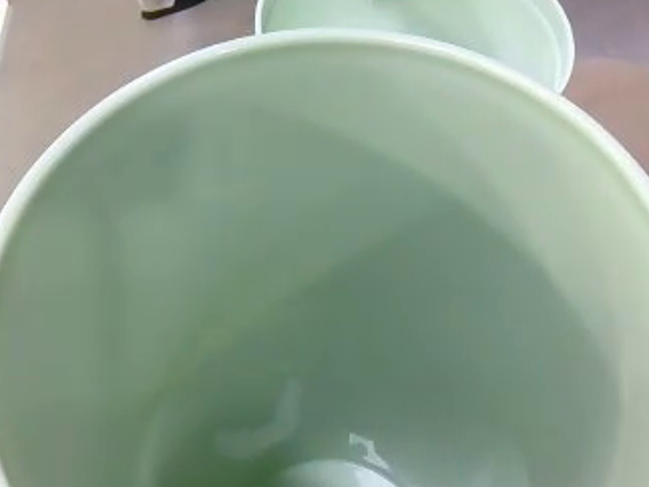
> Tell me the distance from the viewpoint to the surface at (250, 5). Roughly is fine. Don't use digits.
Two hundred twenty-four centimetres
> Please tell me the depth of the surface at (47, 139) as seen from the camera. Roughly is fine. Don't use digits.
Two hundred eighteen centimetres
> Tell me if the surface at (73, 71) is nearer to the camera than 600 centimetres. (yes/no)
Yes
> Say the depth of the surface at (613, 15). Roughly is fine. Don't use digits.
One hundred eighty-six centimetres
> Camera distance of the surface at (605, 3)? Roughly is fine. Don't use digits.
One hundred eighty-eight centimetres
